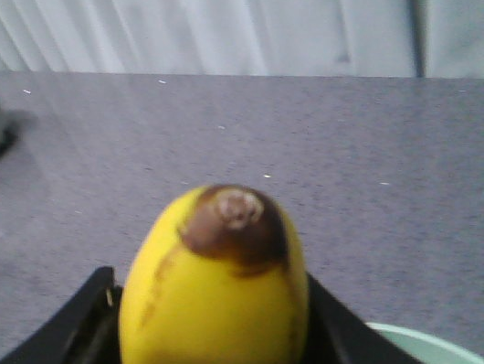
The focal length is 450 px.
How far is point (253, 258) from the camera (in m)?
0.076
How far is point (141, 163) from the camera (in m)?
0.644
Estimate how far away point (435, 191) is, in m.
0.430
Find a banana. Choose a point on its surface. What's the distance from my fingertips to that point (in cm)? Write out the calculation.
Where the fingertips would meet: at (200, 297), depth ≈ 11.7 cm
Banana: at (213, 315), depth ≈ 7.5 cm
Forward = object depth − fingertip depth = 7.5 − 11.7 = -4.2 cm
Right of the fingertips ≈ 0.1 cm
Down from the fingertips ≈ -0.9 cm
Straight-line distance = √(forward² + right² + down²) = √((-4.2)² + 0.1² + (-0.9)²) = 4.3 cm
